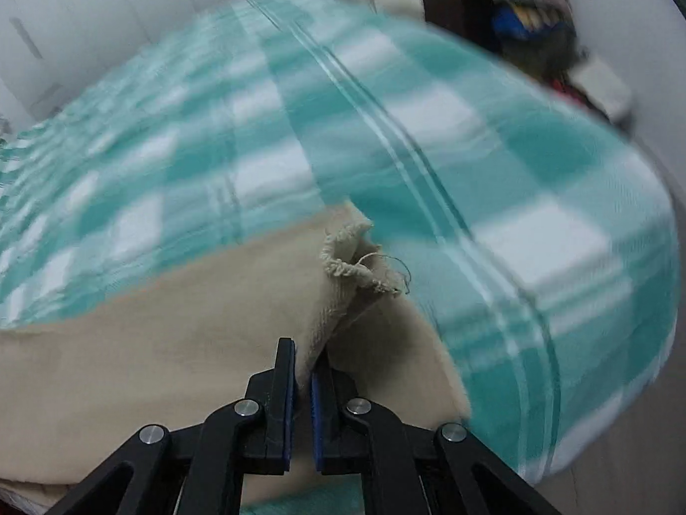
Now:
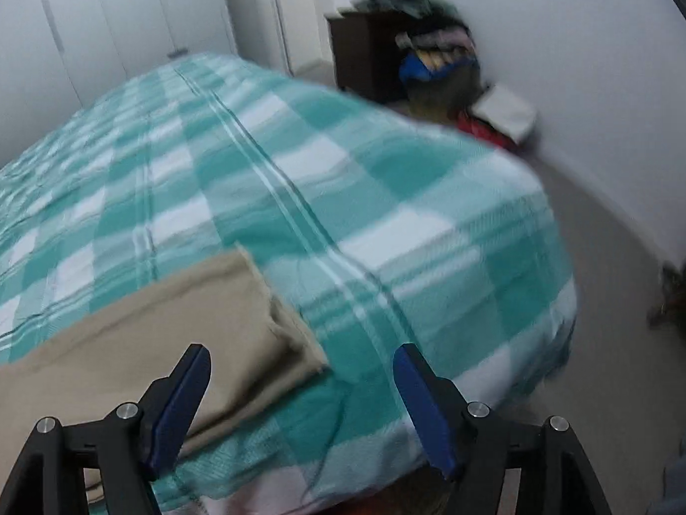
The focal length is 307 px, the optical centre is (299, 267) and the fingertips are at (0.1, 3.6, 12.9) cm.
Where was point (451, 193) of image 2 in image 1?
[598, 193]
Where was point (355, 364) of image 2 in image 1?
[495, 412]
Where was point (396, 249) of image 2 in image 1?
[550, 260]
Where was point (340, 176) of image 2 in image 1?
[470, 142]
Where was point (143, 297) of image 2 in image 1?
[222, 263]
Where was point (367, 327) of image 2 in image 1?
[517, 370]
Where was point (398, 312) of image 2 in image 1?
[551, 353]
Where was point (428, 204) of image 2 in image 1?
[574, 200]
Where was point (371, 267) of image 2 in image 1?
[523, 283]
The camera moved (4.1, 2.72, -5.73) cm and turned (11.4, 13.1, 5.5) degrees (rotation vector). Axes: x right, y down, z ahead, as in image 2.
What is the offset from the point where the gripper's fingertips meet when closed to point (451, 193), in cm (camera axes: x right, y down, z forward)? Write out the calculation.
Same point in image 1: (598, 193)
Lens distortion: too large to triangulate
Depth by eye ≈ 25.0 cm
Right of the camera ≈ 13.9 cm
Down from the camera ≈ -6.7 cm
Offset = (right, down, depth) - fingertips = (13.9, -6.7, 25.0) - (0.1, 3.6, 12.9) = (13.8, -10.3, 12.1) cm
Between the fingers? no
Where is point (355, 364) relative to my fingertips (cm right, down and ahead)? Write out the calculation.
Same point in image 1: (495, 412)
Lens distortion: too large to triangulate
Depth by eye ≈ 17.7 cm
Right of the camera ≈ 3.4 cm
Down from the camera ≈ 5.9 cm
Offset = (right, down, depth) - fingertips = (3.4, 5.9, 17.7) - (0.1, 3.6, 12.9) = (3.3, 2.3, 4.8) cm
Between the fingers? no
